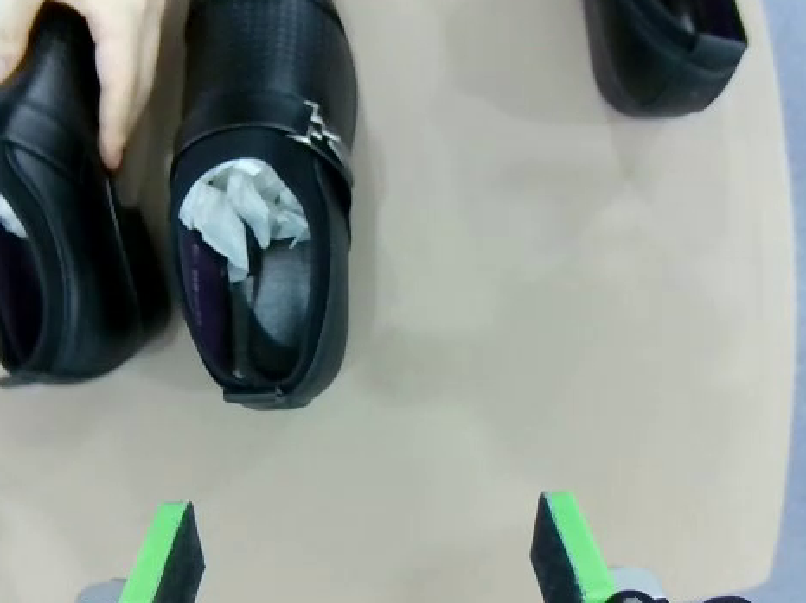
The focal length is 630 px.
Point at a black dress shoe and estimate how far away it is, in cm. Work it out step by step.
Location: (272, 90)
Edges: (177, 153), (349, 161)
Size in the image = √((349 − 177)² + (161 − 153)²) = 172 px
Actual size ≈ 7.5 cm
Depth = focal length × actual size / size in the image = 630 × 7.5 / 172 = 27.5 cm
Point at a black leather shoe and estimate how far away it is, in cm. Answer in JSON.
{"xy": [666, 35], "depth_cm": 23.1}
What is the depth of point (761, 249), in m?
0.325
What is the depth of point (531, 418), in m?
0.351
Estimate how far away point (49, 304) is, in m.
0.265
